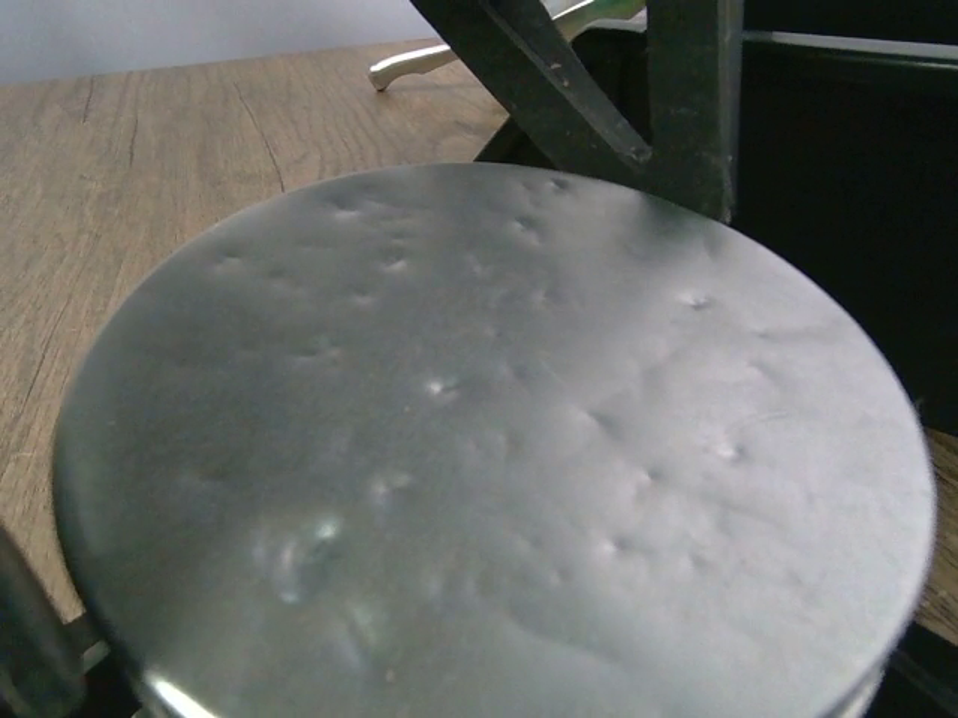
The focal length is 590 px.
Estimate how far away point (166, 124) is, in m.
0.324
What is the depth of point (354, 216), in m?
0.076
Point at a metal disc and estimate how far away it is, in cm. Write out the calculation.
Location: (446, 440)
Endpoints: (56, 441), (922, 441)
Apparent span = 922 - 56 = 866 px
Actual span ≈ 7.6 cm
Depth = focal length · actual span / apparent span = 590 · 7.6 / 866 = 5.2 cm
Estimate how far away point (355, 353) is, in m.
0.058
